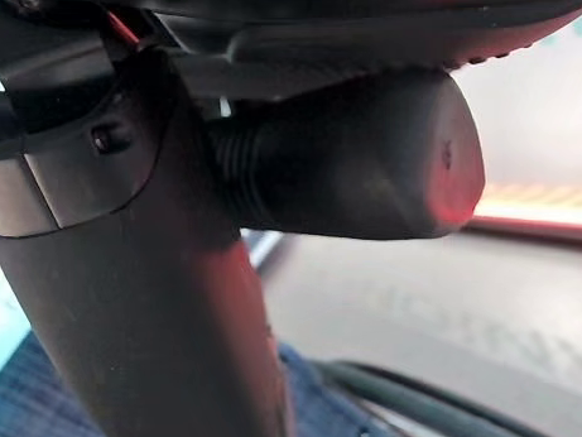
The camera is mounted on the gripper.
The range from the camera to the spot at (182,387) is 8.4 cm.
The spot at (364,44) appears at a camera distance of 5.7 cm.
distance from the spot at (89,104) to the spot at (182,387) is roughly 6.2 cm
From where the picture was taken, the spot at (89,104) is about 5.8 cm away.
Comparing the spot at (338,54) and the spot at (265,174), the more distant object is the spot at (265,174).
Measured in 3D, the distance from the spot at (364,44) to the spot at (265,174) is 3.2 cm.
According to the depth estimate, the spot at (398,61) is 6.2 cm from the camera.
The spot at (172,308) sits 7.5 cm from the camera.
